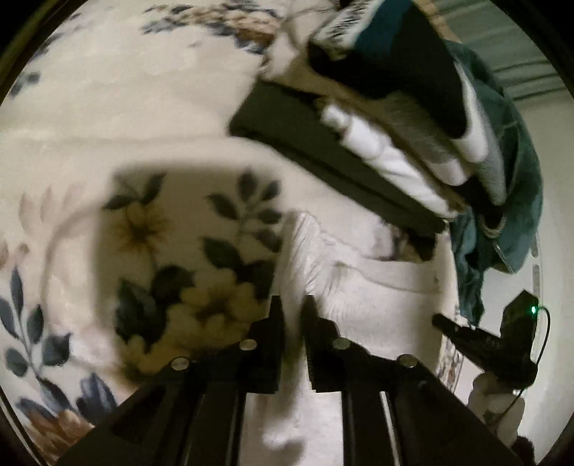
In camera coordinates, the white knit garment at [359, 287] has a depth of 169 mm.
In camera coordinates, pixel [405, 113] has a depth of 106 mm.
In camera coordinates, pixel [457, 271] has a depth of 388 mm.
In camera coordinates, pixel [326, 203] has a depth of 178 mm.
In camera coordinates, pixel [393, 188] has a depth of 177 mm.
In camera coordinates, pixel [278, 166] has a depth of 158 mm.
